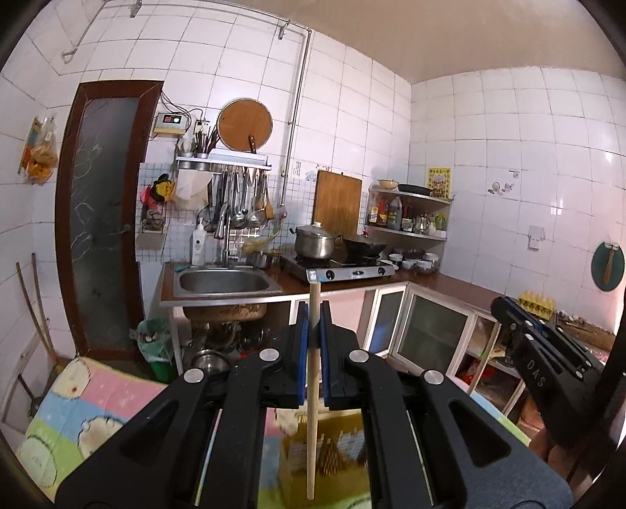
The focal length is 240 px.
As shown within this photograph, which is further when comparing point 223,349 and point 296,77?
point 296,77

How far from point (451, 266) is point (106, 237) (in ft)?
8.528

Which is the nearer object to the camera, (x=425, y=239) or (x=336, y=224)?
(x=336, y=224)

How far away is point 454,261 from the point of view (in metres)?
1.850

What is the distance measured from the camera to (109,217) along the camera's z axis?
1054 mm

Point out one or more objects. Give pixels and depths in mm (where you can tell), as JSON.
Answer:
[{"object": "gas stove", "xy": [344, 270], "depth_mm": 1379}, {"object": "steel sink", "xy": [221, 282], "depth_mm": 1150}, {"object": "wooden chopstick", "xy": [312, 411]}, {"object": "patterned tablecloth", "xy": [78, 415]}, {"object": "yellow perforated utensil holder", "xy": [337, 450], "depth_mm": 258}, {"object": "brown door", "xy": [102, 219]}]

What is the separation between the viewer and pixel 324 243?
1.379 m

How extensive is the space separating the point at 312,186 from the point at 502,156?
5.236 feet

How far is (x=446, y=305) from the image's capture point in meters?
1.341

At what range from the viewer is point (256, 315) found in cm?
114.6

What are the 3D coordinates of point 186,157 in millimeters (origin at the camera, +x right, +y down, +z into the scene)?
(-707, -513, 1149)

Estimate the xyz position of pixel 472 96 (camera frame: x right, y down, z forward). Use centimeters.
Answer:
(146.1, -140.4, 152.1)

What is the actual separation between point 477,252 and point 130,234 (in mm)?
2507

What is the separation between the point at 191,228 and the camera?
1.338 metres

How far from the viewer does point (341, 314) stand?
142.2cm

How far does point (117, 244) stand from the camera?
43.66 inches

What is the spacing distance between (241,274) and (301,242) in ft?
1.281

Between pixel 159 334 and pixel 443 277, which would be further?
pixel 443 277
